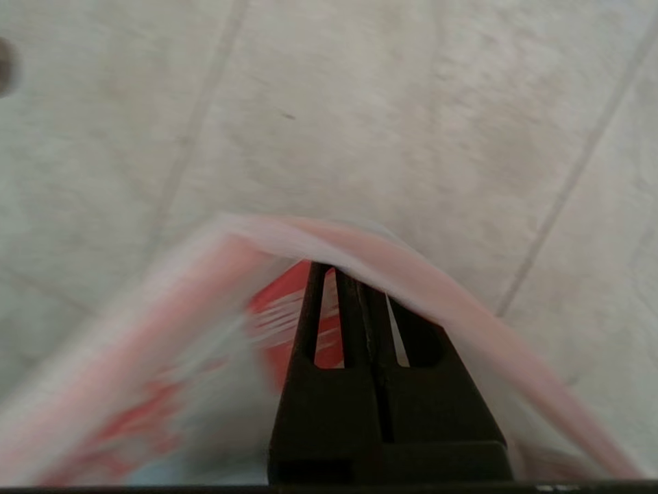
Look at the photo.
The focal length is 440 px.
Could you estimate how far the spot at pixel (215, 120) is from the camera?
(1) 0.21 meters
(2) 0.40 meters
(2)
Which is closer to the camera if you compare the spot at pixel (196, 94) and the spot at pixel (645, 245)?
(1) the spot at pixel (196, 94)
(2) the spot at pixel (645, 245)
(2)
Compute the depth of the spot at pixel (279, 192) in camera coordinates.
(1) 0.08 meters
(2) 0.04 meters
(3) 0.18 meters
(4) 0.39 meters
(4)
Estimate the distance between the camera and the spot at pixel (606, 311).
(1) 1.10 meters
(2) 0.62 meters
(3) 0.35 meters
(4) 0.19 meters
(3)
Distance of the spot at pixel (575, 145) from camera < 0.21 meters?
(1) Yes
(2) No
(2)
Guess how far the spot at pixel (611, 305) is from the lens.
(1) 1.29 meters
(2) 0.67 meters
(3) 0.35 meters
(3)
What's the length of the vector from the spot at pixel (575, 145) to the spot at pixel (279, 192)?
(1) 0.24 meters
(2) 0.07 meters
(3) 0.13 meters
(1)
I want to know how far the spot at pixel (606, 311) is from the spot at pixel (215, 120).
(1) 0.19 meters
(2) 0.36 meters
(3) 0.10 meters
(2)
